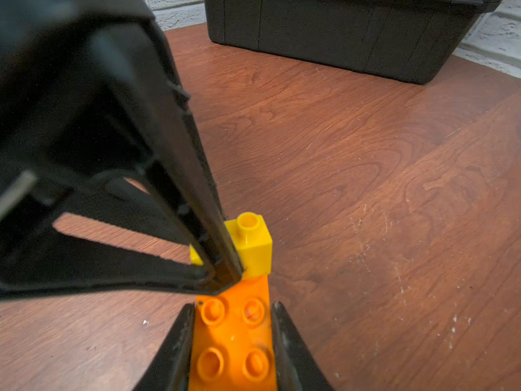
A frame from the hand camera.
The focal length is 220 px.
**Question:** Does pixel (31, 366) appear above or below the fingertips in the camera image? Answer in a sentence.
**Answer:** In the camera image, pixel (31, 366) is below the fingertips.

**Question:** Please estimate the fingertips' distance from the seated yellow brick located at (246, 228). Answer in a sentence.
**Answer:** That's about 38 mm.

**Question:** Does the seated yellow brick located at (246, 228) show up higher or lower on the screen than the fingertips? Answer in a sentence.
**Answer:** In the picture, the seated yellow brick located at (246, 228) appears higher than the fingertips.

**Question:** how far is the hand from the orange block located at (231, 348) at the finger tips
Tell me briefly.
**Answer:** Looks like 14 mm.

